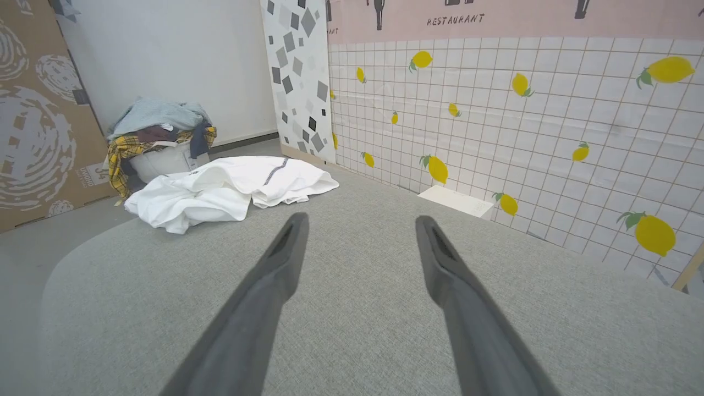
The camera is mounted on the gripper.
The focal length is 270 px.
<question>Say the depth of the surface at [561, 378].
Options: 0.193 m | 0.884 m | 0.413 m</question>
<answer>0.193 m</answer>
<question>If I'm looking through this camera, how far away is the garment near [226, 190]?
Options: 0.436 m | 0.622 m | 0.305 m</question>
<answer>0.436 m</answer>
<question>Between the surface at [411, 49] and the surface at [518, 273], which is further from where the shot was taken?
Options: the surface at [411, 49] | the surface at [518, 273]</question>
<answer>the surface at [411, 49]</answer>
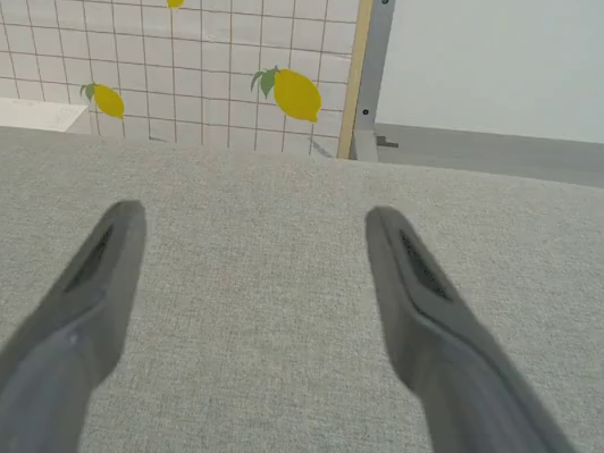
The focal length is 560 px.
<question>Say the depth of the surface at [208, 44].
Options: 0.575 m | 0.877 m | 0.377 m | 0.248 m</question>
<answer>0.877 m</answer>
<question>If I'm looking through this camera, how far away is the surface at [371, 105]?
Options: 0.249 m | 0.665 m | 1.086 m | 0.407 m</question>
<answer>1.086 m</answer>
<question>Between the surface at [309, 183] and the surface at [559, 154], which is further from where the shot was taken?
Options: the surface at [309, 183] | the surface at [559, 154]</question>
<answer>the surface at [559, 154]</answer>
